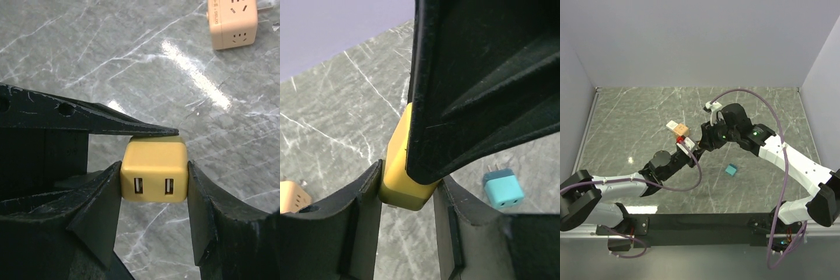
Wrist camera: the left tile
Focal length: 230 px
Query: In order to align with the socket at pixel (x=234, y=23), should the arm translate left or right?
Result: Right.
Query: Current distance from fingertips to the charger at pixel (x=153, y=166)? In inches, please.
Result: 0.8 inches.
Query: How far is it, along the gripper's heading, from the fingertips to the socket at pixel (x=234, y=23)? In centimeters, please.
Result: Around 20.3 centimeters to go.
